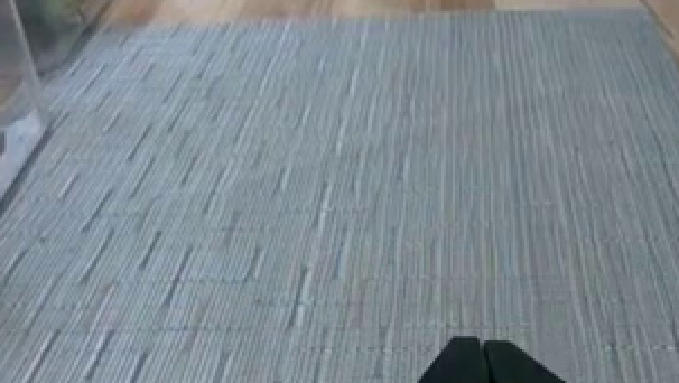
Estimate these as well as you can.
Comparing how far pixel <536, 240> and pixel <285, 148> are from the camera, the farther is pixel <285, 148>.
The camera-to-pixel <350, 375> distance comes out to 0.237 metres.
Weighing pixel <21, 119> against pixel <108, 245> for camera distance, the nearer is pixel <108, 245>.
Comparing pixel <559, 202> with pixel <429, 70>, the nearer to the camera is pixel <559, 202>.
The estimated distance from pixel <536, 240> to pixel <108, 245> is 0.175 metres.
